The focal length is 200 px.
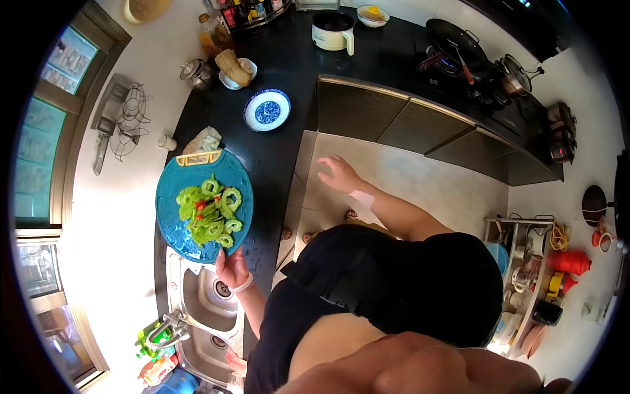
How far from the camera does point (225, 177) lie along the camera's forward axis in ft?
1.365

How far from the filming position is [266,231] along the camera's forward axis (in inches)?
25.27

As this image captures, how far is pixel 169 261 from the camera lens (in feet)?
2.053

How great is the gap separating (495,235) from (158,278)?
2210 mm

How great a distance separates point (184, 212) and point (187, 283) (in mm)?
583

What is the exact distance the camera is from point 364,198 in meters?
0.455

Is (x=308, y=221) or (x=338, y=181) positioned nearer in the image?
(x=338, y=181)

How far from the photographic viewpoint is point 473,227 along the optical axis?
1.262m

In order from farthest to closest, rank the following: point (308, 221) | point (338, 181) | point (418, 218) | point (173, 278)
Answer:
point (308, 221) → point (173, 278) → point (338, 181) → point (418, 218)

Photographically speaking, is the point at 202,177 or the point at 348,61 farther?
the point at 348,61

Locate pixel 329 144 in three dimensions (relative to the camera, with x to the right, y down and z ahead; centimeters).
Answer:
(5.0, -38.5, 136.1)

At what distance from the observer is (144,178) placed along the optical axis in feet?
1.905

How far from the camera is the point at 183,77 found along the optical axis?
56.5cm

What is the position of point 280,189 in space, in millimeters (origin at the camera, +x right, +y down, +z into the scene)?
(-136, -34, 646)

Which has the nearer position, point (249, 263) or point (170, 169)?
point (170, 169)

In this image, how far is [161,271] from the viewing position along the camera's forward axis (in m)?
0.615

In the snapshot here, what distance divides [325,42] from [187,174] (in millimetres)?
681

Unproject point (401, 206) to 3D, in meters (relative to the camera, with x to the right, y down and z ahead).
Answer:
(0.174, 0.013, 0.419)

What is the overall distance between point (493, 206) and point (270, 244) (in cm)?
178.1

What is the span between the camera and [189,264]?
61.9cm

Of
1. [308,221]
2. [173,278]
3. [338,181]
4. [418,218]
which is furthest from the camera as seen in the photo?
[308,221]

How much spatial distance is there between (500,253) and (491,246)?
0.111 m

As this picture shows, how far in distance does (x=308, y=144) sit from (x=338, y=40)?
2.632ft
